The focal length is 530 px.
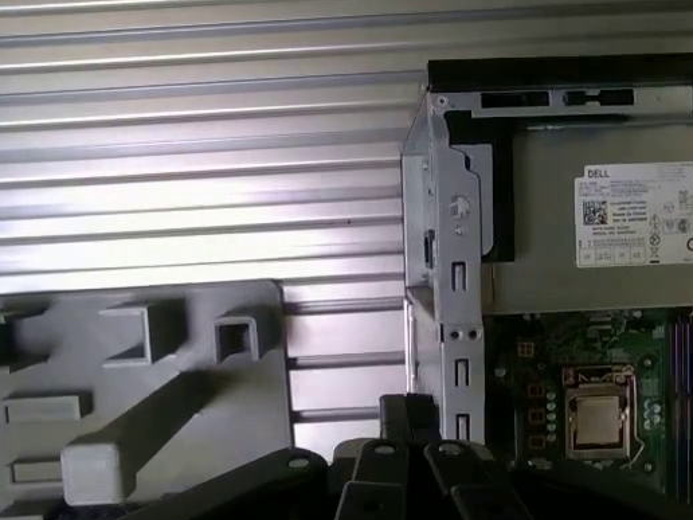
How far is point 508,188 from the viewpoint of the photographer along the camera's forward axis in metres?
0.206

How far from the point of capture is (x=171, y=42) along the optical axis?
0.376 metres

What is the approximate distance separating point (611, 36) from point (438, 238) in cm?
25.9

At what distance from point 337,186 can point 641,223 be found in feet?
0.679

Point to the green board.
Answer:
(539, 368)

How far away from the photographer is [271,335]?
0.374 m

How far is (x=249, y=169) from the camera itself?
0.377 m

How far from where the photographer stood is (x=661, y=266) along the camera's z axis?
218 millimetres

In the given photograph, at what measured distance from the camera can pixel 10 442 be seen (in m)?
0.384

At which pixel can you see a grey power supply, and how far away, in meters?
(634, 246), 0.218 meters

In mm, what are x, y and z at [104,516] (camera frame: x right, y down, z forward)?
(-171, 181, 372)

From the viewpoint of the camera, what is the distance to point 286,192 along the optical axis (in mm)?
377

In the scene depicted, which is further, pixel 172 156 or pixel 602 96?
pixel 172 156

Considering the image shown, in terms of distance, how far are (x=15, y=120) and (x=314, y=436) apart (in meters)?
0.311

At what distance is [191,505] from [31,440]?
1.191 ft

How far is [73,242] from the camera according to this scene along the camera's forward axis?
0.386 metres

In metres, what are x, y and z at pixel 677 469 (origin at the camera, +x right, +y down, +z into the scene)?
(0.233, 0.147, 0.358)

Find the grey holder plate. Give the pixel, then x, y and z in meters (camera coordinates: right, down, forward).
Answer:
[136, 387], at (-0.150, 0.091, 0.380)

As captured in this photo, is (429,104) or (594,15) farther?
(594,15)

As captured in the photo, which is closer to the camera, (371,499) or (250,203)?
(371,499)
